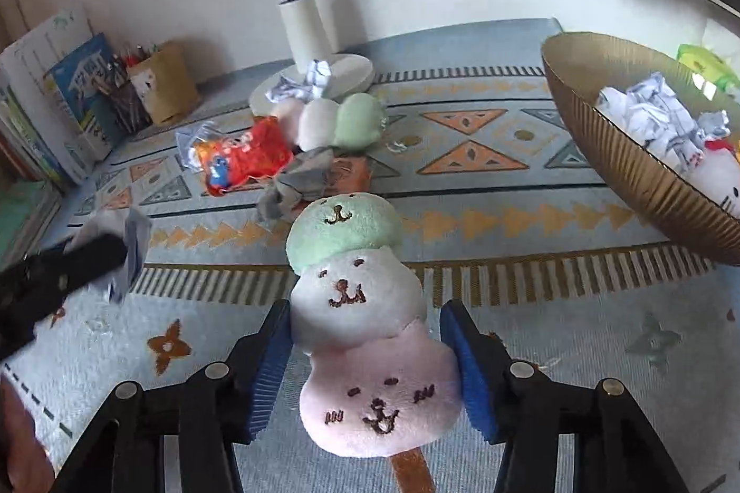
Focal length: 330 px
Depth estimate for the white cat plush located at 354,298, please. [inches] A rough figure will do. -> I'd say 4 in.
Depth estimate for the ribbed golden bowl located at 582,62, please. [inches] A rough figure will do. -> I'd say 9 in.
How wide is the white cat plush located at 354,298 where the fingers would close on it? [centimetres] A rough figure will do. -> The white cat plush located at 354,298: about 5 cm.
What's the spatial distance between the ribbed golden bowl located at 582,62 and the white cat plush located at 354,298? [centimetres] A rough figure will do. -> ~29 cm
